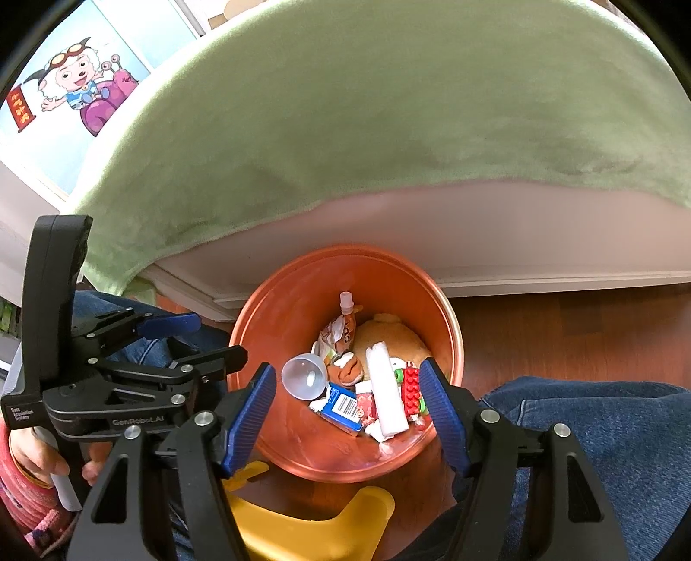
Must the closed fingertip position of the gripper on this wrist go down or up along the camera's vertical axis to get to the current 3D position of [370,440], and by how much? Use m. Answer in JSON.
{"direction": "down", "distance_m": 0.148}

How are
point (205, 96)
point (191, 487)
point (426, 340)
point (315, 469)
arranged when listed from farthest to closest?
point (426, 340) → point (315, 469) → point (205, 96) → point (191, 487)

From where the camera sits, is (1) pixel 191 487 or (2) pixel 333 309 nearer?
(1) pixel 191 487

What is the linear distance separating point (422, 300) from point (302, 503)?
1.528 feet

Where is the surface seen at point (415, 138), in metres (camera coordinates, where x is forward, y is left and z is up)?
(0.146, -0.044, 0.105)

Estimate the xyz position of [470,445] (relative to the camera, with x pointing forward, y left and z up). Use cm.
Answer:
(6.5, -3.6, -4.4)

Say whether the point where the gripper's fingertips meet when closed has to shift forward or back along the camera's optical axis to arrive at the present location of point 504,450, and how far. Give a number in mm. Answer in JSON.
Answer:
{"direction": "back", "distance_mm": 72}

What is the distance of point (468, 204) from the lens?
216 millimetres

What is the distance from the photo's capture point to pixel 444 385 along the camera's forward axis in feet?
0.311

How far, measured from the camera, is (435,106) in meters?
0.120

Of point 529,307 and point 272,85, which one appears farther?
point 529,307

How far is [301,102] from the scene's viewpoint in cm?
12.4

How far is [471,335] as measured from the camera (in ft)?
1.469

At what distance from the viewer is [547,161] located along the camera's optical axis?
134 mm

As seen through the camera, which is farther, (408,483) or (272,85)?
(408,483)

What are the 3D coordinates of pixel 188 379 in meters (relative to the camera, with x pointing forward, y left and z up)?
(0.111, 0.079, -0.039)

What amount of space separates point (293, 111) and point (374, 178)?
3.13 inches

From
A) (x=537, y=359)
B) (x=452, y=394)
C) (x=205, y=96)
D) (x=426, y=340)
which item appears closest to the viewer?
(x=452, y=394)

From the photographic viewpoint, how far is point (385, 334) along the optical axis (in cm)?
38.6

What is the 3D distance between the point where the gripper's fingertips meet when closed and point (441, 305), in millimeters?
130

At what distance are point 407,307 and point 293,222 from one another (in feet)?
0.586

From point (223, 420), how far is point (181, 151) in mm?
189

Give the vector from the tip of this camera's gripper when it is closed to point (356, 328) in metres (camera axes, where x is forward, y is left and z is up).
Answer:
(0.250, -0.010, -0.004)

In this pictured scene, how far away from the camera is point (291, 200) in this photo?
212mm

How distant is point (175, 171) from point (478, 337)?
0.503 metres

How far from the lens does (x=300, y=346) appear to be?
38.5 centimetres

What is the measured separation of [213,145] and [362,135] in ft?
0.347
